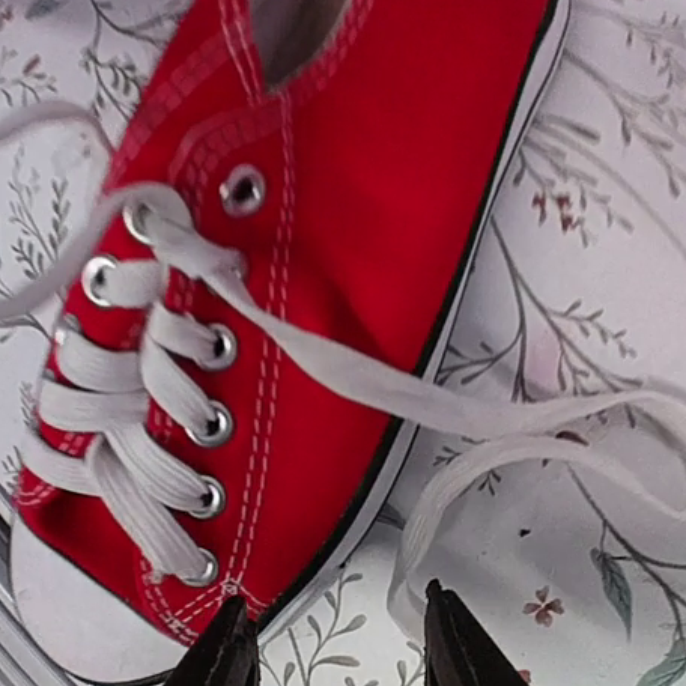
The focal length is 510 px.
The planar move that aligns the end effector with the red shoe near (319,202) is 0.4 cm left and 7.3 cm up.
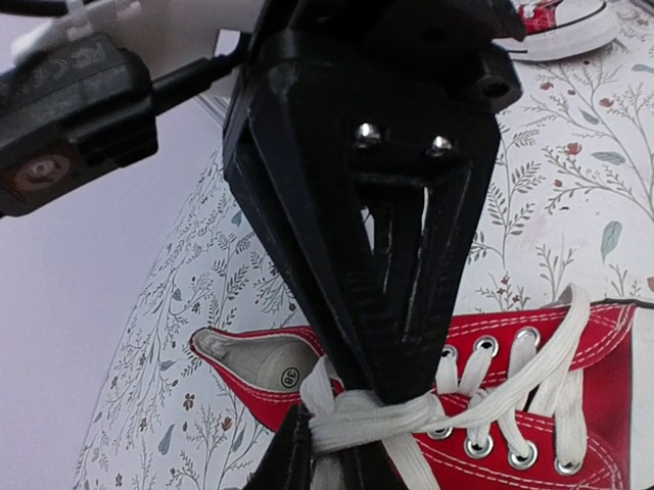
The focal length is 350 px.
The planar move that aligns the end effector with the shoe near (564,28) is 19.1 cm right and 15.6 cm up.
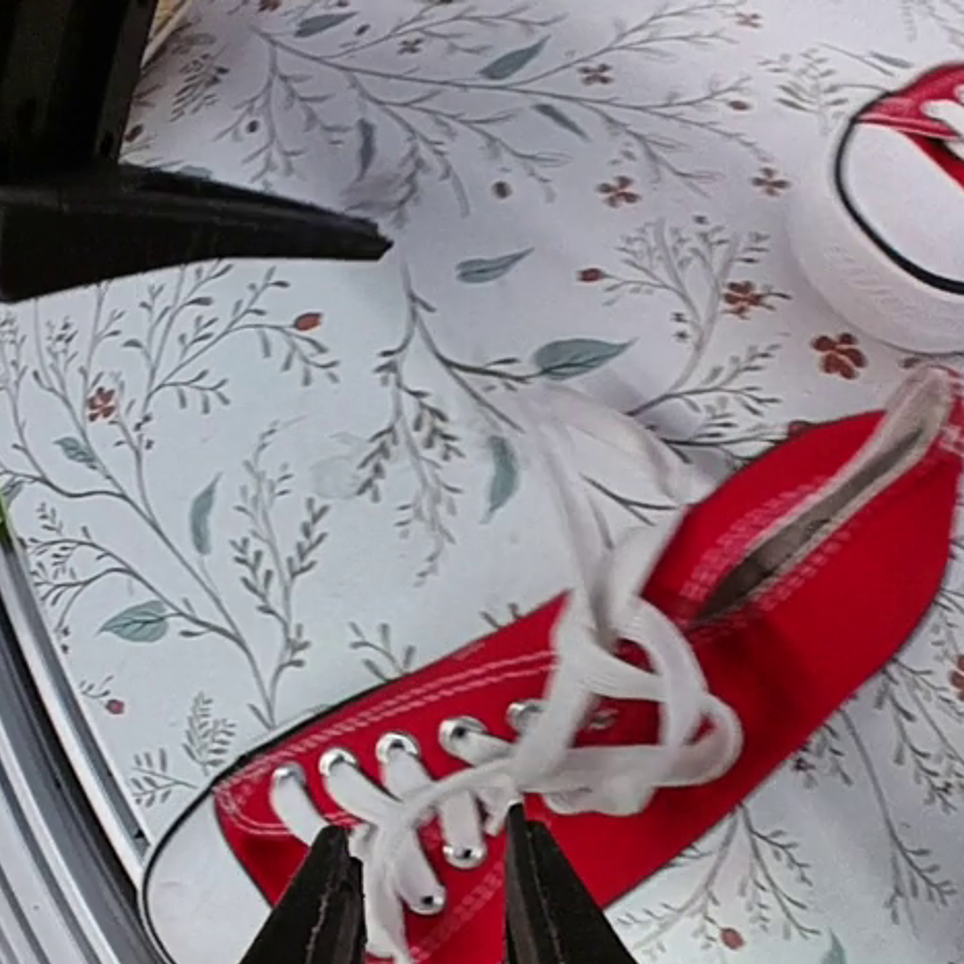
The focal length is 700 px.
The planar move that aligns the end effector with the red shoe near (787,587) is 8.0 cm right and 0.8 cm up.
